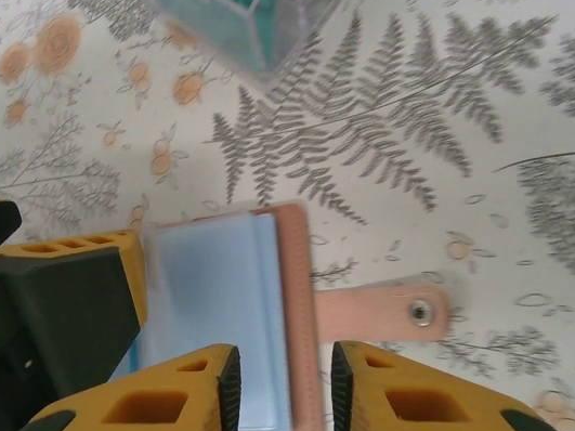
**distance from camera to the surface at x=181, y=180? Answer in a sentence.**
I'd estimate 0.227 metres.

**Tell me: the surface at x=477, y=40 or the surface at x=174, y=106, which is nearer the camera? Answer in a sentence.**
The surface at x=477, y=40 is nearer the lens.

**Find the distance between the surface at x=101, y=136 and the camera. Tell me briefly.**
Estimated at 0.253 metres.

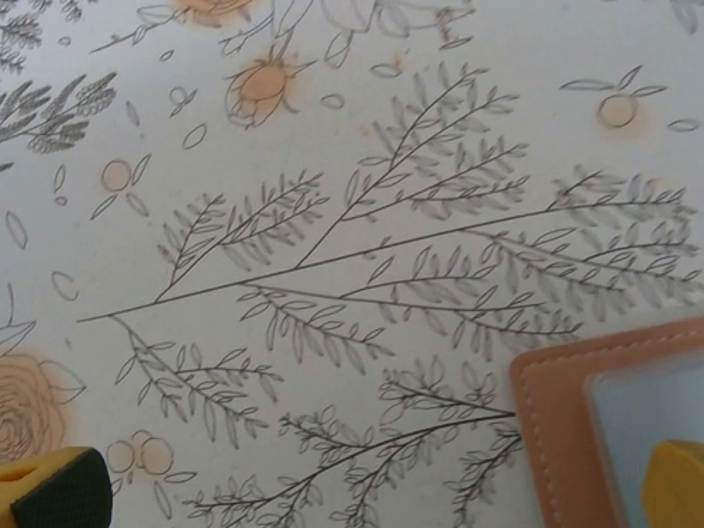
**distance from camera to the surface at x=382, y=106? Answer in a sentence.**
I'd estimate 0.143 metres.

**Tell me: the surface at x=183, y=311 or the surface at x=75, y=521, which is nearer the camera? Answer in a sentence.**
The surface at x=75, y=521 is nearer the lens.

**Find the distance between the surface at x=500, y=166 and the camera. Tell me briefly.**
Estimated at 0.133 metres.

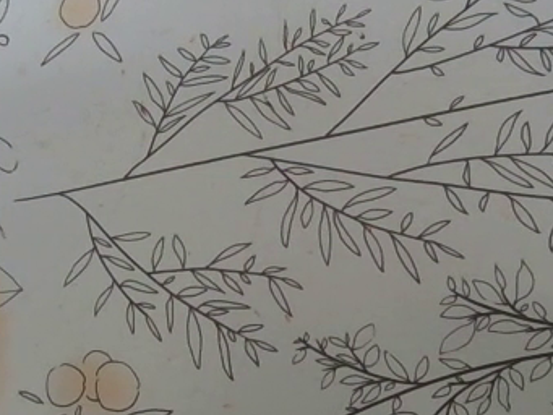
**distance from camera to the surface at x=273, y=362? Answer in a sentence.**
I'd estimate 0.111 metres.

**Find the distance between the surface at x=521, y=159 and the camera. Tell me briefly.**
Estimated at 0.107 metres.

